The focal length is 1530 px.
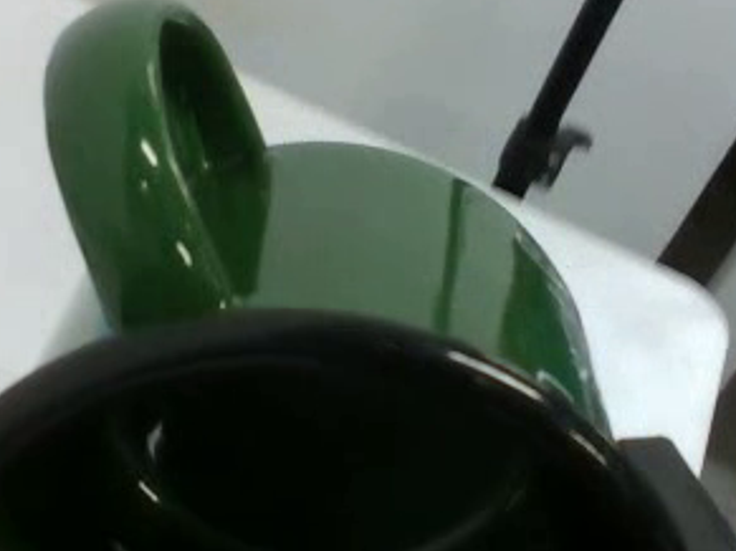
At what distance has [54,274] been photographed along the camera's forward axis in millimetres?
578

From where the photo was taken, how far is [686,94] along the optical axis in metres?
1.116

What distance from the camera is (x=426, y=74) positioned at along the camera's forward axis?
115.9 cm

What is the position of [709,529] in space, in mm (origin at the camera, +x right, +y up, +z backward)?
(36, -27, -161)

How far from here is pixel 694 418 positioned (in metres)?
0.641

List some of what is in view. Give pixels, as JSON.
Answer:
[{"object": "green mug", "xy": [314, 476]}]

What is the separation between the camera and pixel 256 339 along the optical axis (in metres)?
0.142

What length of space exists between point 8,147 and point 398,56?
57.2cm

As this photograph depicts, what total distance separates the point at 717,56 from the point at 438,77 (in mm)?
204

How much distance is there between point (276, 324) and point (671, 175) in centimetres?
105.6

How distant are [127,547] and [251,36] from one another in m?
0.998

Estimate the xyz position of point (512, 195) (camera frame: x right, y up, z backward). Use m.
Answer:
(0.084, 0.046, -0.891)

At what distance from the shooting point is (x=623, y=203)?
1.193 m

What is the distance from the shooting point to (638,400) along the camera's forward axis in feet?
2.092

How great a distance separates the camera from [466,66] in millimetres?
1147
